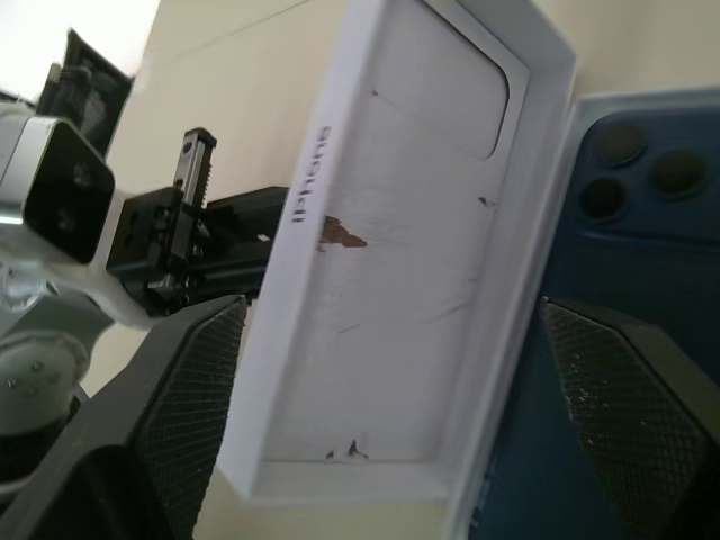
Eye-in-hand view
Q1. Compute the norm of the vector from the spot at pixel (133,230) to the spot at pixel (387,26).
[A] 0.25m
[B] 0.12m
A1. B

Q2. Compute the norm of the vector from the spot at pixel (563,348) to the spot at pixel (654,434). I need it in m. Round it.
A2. 0.03m

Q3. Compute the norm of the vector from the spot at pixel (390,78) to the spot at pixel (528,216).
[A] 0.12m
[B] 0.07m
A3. B

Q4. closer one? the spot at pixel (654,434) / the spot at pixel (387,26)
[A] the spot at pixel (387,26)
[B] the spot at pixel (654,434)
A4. B

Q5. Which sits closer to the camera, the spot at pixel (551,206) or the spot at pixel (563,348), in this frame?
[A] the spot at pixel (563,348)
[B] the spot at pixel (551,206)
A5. A

